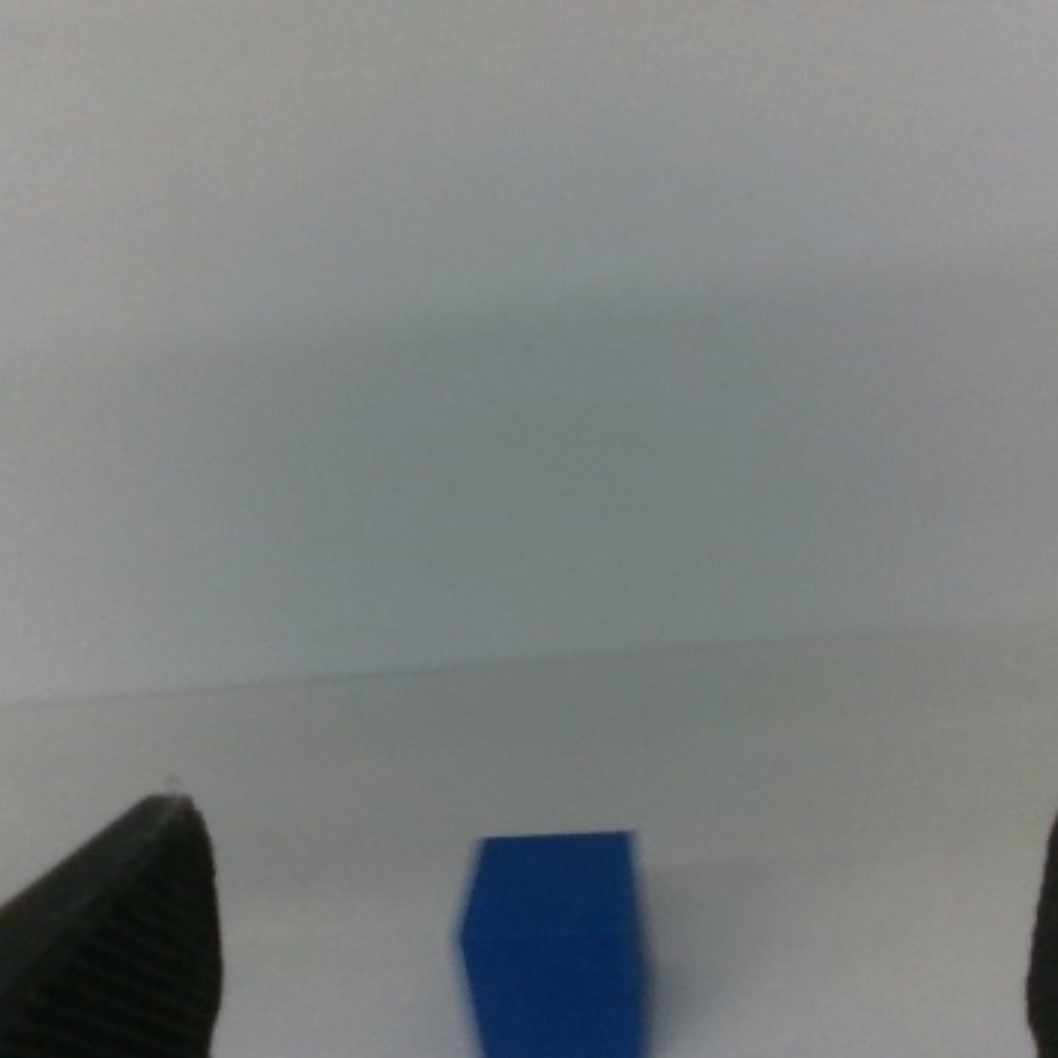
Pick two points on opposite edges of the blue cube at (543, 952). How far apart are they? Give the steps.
Physical size ≈ 5.2 cm
Edge pixels: (462, 957), (644, 948)
Size in pixels = √((644 − 462)² + (957 − 948)²) = 182 px
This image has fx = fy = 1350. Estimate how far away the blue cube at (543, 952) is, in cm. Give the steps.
Depth = focal length × physical size / size in pixels = 1350 × 5.2 / 182 = 38.6 cm
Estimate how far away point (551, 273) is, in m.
0.612
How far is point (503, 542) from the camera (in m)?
0.657
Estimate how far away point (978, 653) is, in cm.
63.6
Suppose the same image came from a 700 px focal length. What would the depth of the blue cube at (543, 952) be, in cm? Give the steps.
Depth = focal length × physical size / size in pixels = 700 × 5.2 / 182 = 20.0 cm
